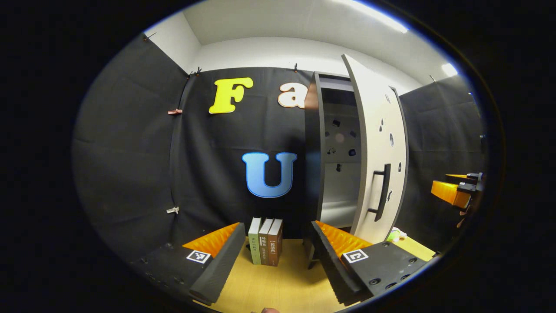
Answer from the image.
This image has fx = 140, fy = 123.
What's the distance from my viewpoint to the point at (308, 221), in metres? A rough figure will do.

The depth is 0.52 m.

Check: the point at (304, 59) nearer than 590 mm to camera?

No.

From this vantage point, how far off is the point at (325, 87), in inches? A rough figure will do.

About 18 in.

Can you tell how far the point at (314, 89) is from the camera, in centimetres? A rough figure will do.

Depth: 45 cm.

